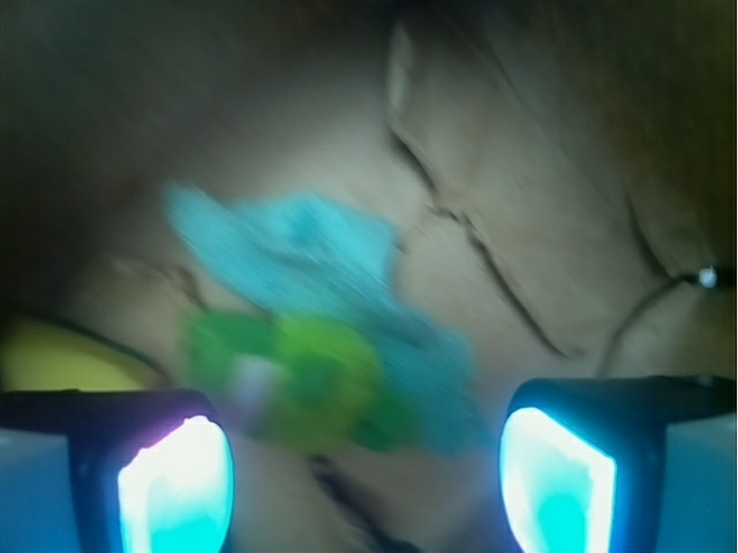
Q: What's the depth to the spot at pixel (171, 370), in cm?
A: Roughly 13.6 centimetres from the viewpoint.
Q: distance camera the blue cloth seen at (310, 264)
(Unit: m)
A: I'd say 0.136 metres.
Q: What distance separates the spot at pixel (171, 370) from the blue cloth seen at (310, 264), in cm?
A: That's roughly 6.4 centimetres.
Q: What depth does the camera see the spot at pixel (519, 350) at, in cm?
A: The camera is 14.1 centimetres from the spot at pixel (519, 350).
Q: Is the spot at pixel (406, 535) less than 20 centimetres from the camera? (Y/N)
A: Y
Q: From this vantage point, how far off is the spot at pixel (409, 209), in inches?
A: I'd estimate 5.6 inches.
